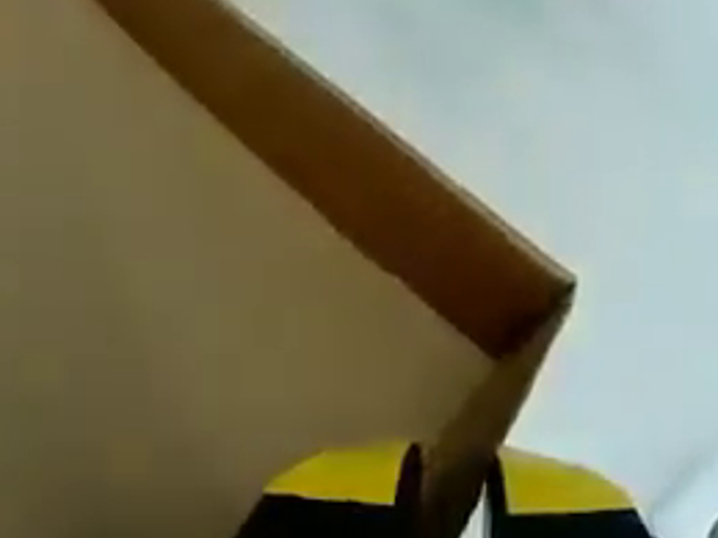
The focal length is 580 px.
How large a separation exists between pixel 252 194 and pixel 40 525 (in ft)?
0.39

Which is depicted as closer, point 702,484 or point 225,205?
point 225,205

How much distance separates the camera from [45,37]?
0.20 m

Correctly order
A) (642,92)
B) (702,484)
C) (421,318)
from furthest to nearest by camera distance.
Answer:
(642,92)
(702,484)
(421,318)

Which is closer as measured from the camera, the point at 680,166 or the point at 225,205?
the point at 225,205

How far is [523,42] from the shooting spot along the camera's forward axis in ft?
1.01

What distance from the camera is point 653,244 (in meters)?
0.26

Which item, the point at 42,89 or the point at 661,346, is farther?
the point at 661,346

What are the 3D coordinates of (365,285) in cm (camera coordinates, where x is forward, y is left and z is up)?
(17.7, -0.2, -0.5)

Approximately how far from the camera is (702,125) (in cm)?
30.2

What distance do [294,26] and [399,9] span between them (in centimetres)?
6.3

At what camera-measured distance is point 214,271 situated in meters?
0.17

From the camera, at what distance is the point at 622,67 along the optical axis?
313 millimetres

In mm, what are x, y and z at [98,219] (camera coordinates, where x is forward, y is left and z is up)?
(163, 79, 12)

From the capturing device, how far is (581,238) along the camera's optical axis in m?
0.25

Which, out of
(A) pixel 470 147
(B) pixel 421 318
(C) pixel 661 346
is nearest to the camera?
(B) pixel 421 318

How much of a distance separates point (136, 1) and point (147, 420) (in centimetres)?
15.6

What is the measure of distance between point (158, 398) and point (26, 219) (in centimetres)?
7.1

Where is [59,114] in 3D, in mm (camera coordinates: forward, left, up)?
(179, 107, 49)

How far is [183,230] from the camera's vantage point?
0.17 meters

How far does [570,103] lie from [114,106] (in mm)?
231

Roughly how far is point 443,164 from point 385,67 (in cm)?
6.5

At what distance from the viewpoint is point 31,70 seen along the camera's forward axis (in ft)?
0.61
